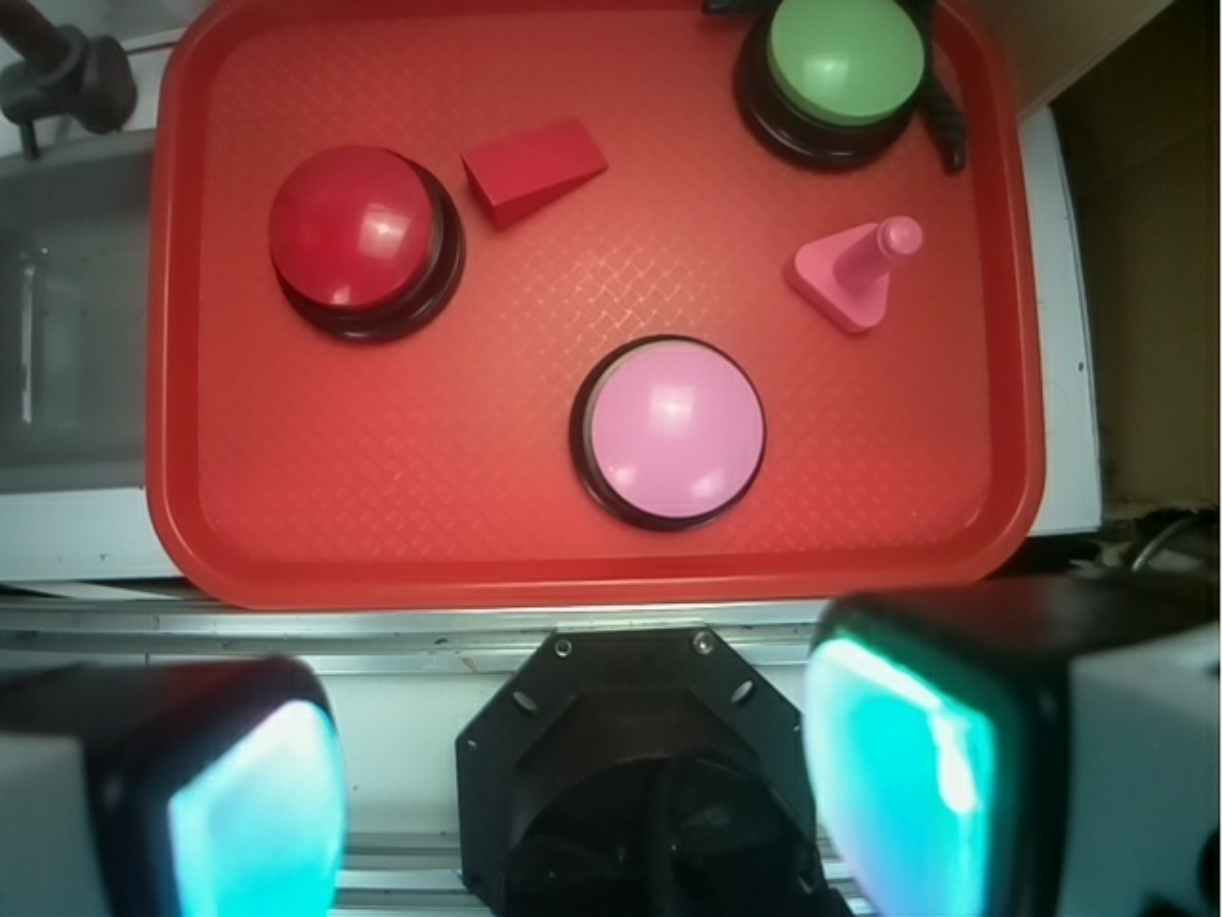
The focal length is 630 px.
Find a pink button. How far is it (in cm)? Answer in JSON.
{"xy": [673, 430], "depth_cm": 25.1}
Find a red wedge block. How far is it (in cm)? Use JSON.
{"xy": [531, 170], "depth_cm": 27.7}
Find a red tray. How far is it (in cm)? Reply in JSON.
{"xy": [384, 518], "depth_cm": 28.1}
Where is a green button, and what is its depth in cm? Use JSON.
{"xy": [841, 63], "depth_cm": 26.1}
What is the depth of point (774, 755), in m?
0.256
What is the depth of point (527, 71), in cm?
29.0
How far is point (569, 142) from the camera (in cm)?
28.2
